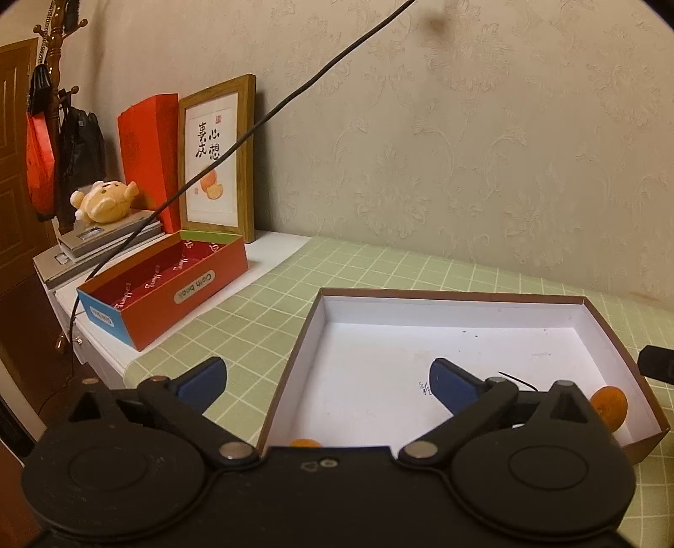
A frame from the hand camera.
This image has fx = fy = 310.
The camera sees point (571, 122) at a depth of 30.9 cm.
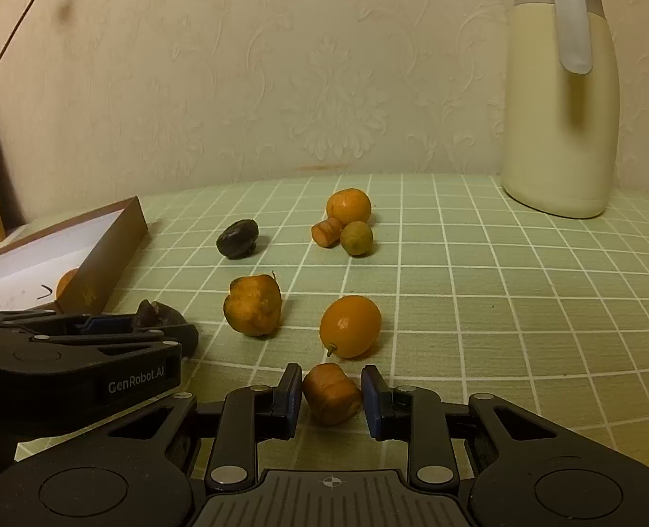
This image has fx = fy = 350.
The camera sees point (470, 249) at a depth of 26.0 cm.
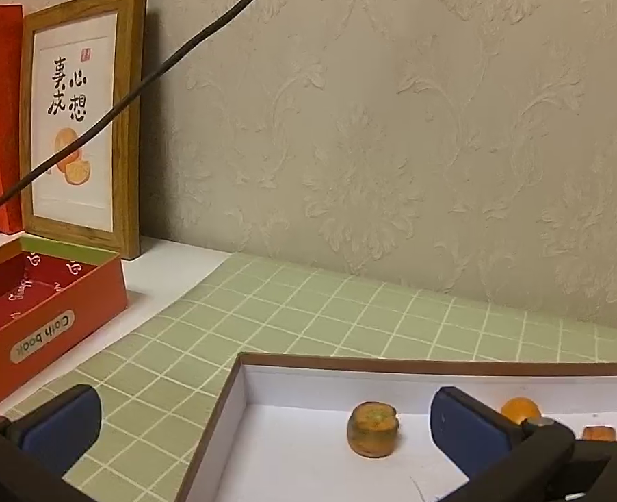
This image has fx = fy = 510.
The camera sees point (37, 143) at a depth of 66.3 cm.
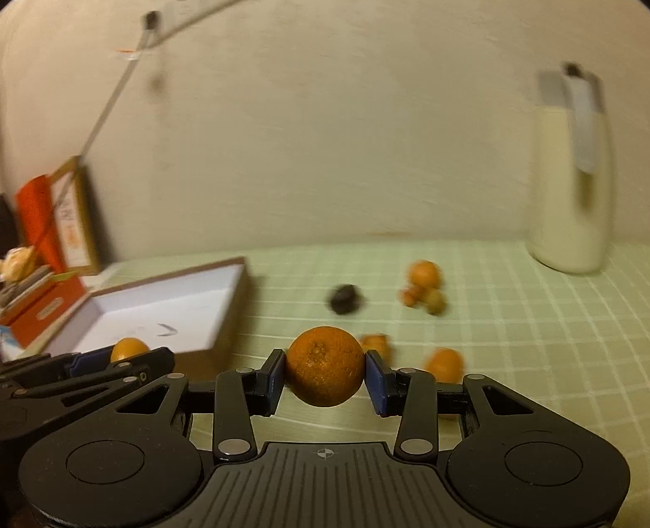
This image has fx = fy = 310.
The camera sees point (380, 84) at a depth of 41.3 cm.
